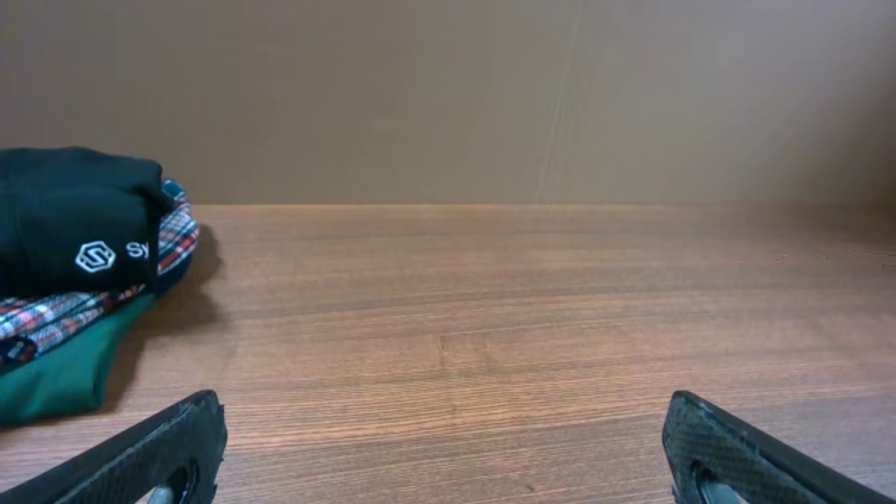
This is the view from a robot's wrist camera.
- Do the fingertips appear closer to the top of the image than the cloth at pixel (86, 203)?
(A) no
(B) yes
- (A)
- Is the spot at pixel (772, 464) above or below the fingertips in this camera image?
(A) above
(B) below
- (B)
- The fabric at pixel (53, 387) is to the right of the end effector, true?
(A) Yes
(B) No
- (B)
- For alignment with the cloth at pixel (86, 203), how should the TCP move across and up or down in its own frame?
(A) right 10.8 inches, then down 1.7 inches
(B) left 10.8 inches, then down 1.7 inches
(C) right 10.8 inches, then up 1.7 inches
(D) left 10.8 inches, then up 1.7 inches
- (B)
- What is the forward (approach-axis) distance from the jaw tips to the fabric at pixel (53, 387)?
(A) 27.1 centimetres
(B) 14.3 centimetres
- (B)
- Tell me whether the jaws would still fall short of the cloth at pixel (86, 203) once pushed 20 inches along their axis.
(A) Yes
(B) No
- (B)
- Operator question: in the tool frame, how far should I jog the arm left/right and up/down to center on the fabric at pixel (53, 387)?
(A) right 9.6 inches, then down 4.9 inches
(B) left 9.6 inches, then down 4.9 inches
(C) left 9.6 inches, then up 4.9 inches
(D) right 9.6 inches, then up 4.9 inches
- (B)
